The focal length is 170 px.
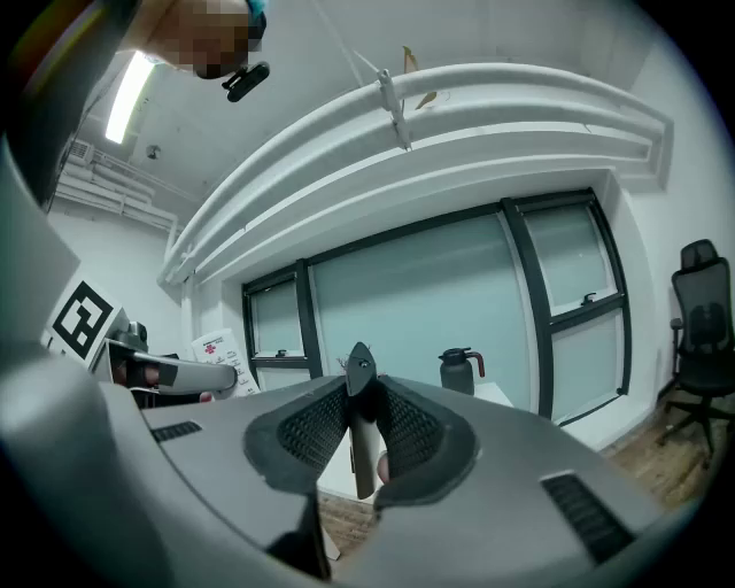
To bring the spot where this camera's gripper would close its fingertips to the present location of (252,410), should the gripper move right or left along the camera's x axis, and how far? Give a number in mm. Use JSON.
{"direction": "left", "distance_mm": 37}

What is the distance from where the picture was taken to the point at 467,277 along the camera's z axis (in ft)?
3.50

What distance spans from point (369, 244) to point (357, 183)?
0.45m

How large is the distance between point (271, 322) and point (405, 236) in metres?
1.55

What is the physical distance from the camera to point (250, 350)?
1698mm

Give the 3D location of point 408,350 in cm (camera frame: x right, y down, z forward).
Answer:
(29.1, 41.5, 115.7)

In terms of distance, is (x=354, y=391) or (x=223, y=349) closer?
(x=354, y=391)

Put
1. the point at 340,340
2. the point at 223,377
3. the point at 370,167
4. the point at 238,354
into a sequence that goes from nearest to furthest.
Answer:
the point at 223,377, the point at 238,354, the point at 370,167, the point at 340,340

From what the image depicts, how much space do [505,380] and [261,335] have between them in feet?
7.42

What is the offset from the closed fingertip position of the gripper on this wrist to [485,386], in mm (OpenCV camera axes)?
(553, 385, 541)

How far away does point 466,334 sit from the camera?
1.03m

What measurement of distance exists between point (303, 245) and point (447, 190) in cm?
104.5

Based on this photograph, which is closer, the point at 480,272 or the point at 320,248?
the point at 480,272

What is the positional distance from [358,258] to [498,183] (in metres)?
1.10

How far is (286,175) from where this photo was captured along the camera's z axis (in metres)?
0.81

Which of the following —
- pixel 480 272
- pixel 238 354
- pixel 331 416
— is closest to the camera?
pixel 331 416

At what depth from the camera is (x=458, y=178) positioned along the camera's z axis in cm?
80.7

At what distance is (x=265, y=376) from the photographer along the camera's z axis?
162.9cm

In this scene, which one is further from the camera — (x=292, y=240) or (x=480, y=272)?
(x=292, y=240)

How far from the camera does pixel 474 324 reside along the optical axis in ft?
3.34

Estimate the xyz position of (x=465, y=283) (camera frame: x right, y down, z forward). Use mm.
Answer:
(664, -58, 1067)

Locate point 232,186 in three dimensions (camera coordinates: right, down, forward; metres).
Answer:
(-0.767, -0.602, 0.751)

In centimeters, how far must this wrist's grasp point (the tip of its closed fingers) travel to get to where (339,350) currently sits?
134.4

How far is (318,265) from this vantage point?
60.08 inches

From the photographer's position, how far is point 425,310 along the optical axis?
114.8 cm

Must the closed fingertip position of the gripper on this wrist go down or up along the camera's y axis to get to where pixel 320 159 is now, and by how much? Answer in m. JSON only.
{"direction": "up", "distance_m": 0.749}

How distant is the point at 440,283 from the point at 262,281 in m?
1.73
